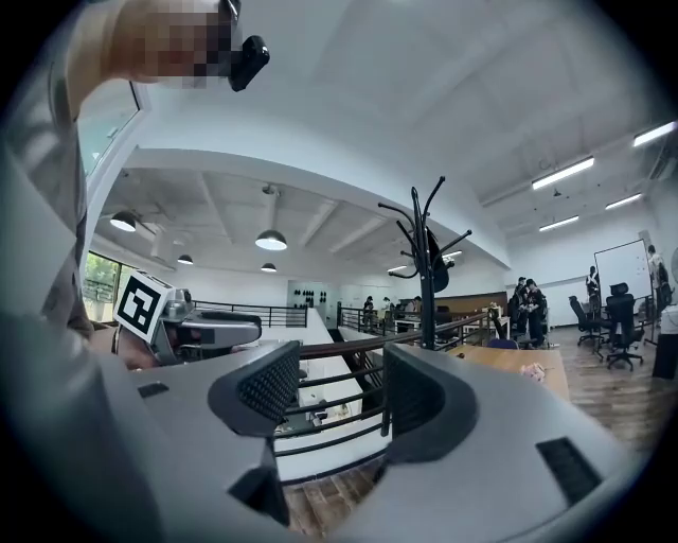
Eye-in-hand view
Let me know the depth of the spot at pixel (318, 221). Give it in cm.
I'd say 421.4 centimetres.

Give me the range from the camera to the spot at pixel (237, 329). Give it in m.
It's 0.172 metres away.

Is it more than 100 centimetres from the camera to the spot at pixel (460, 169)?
yes

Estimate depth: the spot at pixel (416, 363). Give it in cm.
Somewhere near 6.2 centimetres.

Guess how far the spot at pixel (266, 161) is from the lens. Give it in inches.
Roughly 35.2 inches.

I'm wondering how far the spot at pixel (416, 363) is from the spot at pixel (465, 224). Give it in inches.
Close to 116.7 inches.

